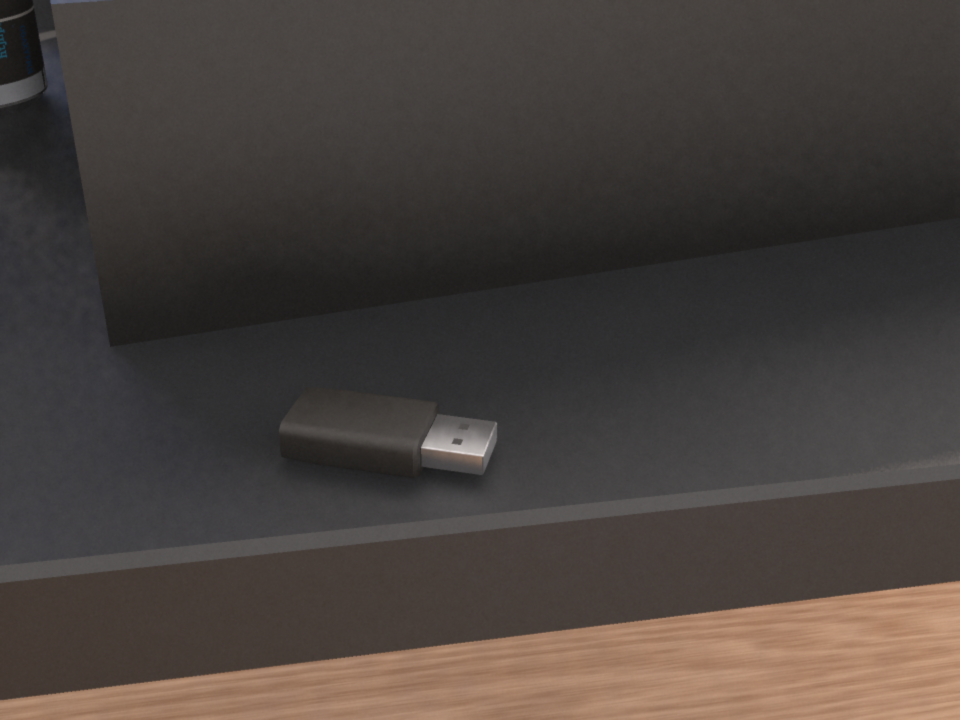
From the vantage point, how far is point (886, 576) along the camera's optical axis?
22.6 cm

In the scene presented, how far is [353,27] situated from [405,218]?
4.6cm

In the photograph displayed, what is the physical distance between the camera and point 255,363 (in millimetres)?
249

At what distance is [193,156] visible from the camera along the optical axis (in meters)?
0.24

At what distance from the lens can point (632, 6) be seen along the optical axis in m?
0.26

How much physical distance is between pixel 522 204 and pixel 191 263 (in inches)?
3.11

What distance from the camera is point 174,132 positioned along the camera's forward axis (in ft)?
0.78

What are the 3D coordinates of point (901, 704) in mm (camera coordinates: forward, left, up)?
(1151, -427, -349)

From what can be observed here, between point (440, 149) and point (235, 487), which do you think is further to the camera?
point (440, 149)

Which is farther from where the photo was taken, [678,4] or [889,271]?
[889,271]

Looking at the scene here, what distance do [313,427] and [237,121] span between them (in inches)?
2.86

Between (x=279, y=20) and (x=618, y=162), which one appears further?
(x=618, y=162)

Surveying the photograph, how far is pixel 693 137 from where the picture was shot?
28.2 centimetres

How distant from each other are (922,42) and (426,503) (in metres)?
0.19

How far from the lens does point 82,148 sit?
0.764 feet

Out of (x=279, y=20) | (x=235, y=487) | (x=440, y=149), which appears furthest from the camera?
(x=440, y=149)

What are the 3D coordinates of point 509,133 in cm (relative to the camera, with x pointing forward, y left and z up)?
(26.4, -0.7, 5.3)

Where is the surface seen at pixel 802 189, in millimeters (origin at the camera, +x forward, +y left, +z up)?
(301, -85, 45)

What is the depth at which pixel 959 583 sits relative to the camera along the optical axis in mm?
1314

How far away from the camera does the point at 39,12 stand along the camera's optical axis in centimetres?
50.8

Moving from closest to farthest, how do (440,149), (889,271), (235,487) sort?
(235,487)
(440,149)
(889,271)

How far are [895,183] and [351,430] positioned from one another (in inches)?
7.14

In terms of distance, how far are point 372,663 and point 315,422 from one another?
103.2 cm
